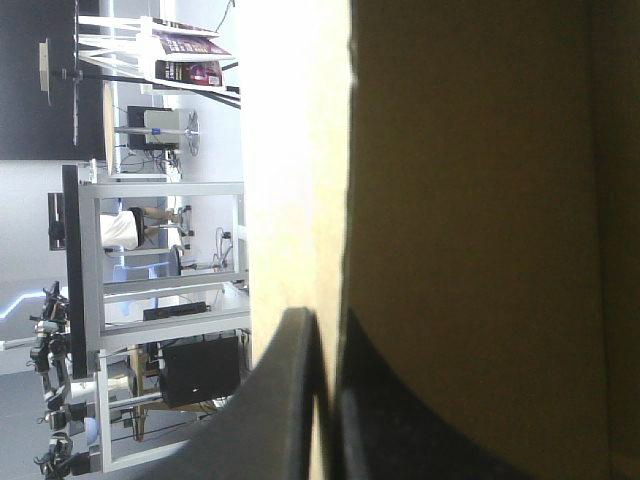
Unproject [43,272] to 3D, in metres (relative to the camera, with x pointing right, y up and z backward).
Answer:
(-2.385, -0.501, -4.374)

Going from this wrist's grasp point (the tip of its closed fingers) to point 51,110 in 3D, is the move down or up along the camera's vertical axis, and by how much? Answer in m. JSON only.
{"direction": "up", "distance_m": 0.895}

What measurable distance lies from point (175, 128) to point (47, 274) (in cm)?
174.6

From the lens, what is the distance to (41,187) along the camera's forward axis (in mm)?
4265

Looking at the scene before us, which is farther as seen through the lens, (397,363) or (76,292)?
(76,292)

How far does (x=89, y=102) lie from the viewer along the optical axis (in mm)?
4208

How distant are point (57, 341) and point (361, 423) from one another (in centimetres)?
191.1

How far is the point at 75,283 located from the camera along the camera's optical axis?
1.287 m

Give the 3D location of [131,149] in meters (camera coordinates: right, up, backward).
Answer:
(-1.757, 0.629, -4.737)

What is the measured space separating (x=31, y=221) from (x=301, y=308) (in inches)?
189.61

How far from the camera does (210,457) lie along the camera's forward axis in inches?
2.50

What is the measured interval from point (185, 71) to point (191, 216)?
284.6 centimetres

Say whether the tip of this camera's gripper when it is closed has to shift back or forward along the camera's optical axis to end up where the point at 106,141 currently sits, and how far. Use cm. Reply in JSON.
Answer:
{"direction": "forward", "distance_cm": 420.9}

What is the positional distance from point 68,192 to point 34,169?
11.360 ft

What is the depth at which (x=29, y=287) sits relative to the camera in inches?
170.82

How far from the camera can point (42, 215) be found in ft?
14.124

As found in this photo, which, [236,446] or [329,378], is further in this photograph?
[329,378]

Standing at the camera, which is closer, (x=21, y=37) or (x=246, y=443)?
(x=246, y=443)

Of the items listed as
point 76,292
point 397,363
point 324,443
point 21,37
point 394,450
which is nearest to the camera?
point 394,450

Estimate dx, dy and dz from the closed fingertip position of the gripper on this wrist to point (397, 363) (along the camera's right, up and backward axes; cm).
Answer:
(2.6, -1.9, -4.8)

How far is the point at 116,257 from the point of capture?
15.302 feet

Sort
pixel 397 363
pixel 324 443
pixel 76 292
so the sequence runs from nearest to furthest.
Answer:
pixel 324 443 < pixel 397 363 < pixel 76 292

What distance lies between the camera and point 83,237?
1.298 meters

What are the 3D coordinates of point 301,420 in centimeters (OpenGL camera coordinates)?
(-0.2, -3.1, -7.5)

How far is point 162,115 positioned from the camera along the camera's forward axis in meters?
4.756

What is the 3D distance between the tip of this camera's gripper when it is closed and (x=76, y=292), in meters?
1.335

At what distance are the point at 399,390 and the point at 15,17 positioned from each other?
15.532 ft
